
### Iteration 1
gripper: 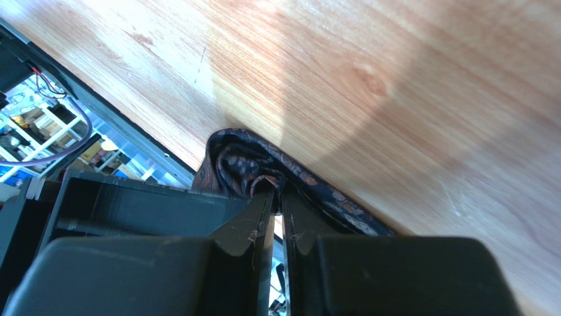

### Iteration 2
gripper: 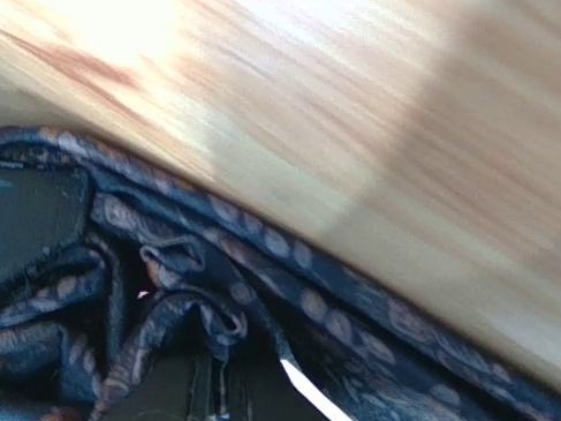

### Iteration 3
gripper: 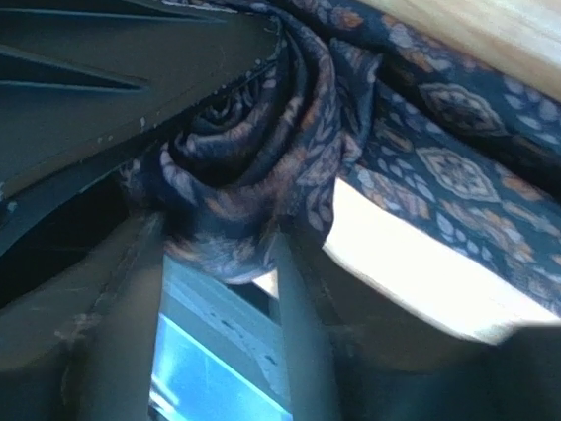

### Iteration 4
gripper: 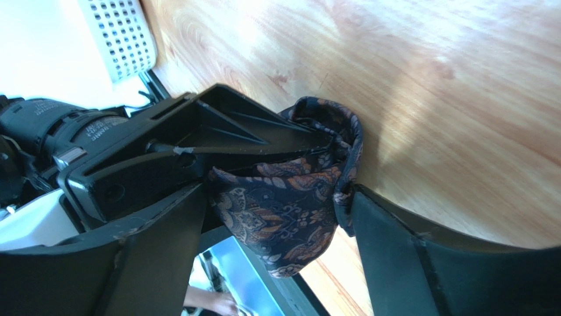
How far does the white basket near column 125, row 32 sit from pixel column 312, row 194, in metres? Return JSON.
{"answer_m": 0.42}
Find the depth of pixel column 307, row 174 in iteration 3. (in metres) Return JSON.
{"answer_m": 0.16}
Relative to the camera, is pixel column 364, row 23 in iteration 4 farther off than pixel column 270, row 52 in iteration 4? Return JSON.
{"answer": false}
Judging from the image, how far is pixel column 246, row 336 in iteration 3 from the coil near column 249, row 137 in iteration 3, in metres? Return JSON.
{"answer_m": 0.24}
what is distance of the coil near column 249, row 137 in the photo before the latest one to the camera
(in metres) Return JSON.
{"answer_m": 0.15}
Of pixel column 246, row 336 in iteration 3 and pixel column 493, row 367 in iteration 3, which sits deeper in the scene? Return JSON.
{"answer": "pixel column 246, row 336 in iteration 3"}
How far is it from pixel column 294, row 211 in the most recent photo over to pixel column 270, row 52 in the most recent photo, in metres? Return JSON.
{"answer_m": 0.11}
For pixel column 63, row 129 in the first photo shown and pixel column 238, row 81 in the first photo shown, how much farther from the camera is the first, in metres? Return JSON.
{"answer_m": 3.37}
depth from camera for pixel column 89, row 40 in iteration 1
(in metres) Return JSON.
{"answer_m": 0.18}
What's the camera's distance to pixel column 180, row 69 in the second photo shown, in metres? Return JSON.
{"answer_m": 0.09}
